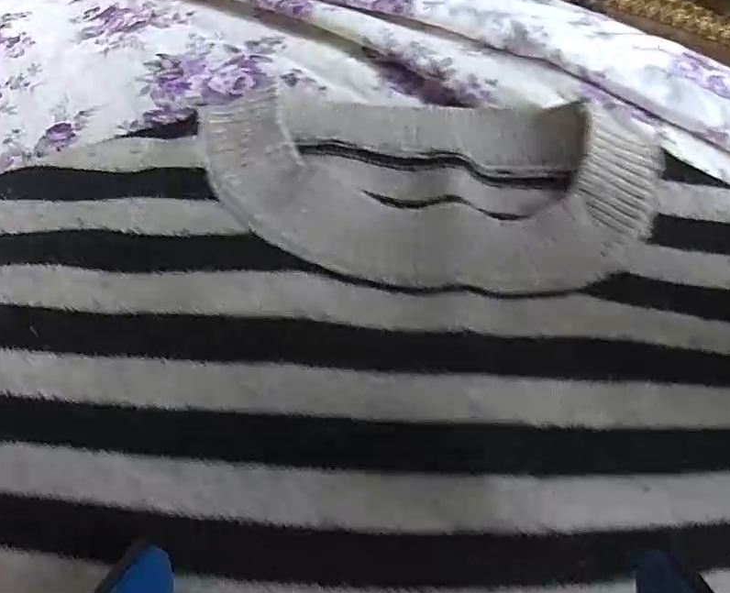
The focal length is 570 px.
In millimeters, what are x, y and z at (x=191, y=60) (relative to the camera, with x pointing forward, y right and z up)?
(227, -76, 106)

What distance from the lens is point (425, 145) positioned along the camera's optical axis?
196 millimetres

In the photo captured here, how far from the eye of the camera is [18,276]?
0.152 m

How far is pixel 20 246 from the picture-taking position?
6.23 inches

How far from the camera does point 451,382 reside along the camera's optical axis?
0.469ft

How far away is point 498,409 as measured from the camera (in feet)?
0.457

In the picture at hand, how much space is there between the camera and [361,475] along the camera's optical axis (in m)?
0.126

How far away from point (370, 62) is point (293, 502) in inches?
7.10

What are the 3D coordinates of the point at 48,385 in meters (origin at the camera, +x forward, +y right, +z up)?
(0.132, -0.084, -0.020)

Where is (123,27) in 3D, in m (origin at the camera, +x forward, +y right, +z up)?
(0.244, -0.121, 0.140)

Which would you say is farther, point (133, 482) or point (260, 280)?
point (260, 280)

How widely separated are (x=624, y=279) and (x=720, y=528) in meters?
0.084

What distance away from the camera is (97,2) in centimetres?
26.2

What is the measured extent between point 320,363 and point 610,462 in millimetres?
80

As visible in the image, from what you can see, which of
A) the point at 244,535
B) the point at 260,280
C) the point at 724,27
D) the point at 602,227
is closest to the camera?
the point at 244,535

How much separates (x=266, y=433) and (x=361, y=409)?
0.079 ft

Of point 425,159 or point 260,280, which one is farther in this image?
point 425,159

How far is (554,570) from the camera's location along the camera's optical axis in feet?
0.373

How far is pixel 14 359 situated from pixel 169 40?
17.0cm

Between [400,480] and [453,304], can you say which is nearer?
[400,480]

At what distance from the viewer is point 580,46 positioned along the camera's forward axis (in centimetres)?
21.8

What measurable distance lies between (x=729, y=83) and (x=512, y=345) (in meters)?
0.202

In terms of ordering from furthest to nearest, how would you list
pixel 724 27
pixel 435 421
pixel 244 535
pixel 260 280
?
pixel 724 27
pixel 260 280
pixel 435 421
pixel 244 535
